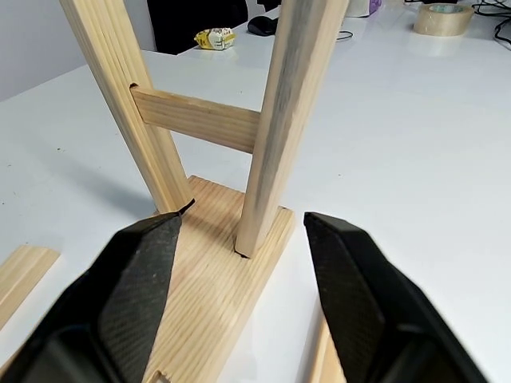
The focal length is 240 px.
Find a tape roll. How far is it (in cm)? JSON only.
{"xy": [441, 19], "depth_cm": 52.8}
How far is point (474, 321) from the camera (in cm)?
17.6
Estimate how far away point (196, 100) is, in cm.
16.4
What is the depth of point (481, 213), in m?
0.235
